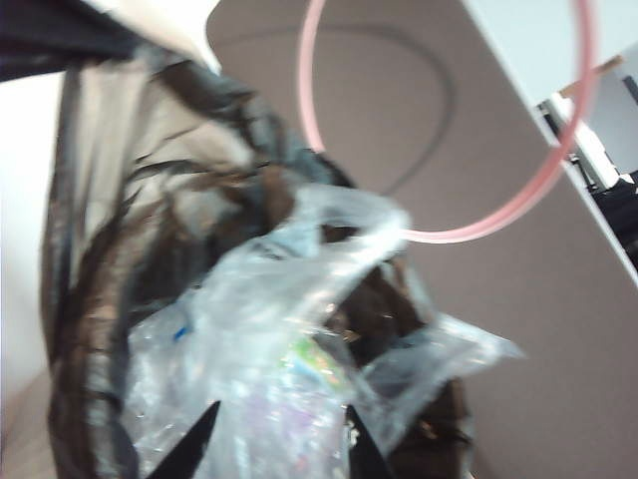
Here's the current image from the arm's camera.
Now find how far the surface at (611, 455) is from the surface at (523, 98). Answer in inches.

Approximately 16.8 inches

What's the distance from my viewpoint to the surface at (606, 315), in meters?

Approximately 0.489 meters

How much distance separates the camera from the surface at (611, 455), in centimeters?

Approximately 53.2 centimeters

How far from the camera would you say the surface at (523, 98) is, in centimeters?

Approximately 46.8 centimeters

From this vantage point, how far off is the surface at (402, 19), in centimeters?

Approximately 51.0 centimeters

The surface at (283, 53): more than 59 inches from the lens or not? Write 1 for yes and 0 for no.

0

